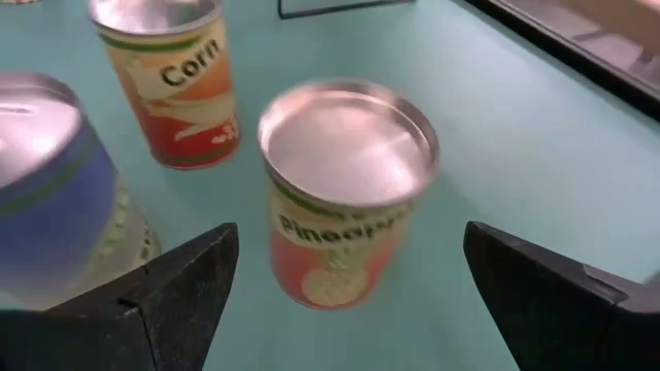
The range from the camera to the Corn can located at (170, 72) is 0.175 metres.
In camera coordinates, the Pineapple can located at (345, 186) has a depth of 0.113 metres.
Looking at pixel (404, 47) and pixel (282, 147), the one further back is pixel (404, 47).
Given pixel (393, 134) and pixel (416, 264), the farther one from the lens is pixel (416, 264).
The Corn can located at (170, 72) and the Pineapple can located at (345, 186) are 0.123 metres apart.
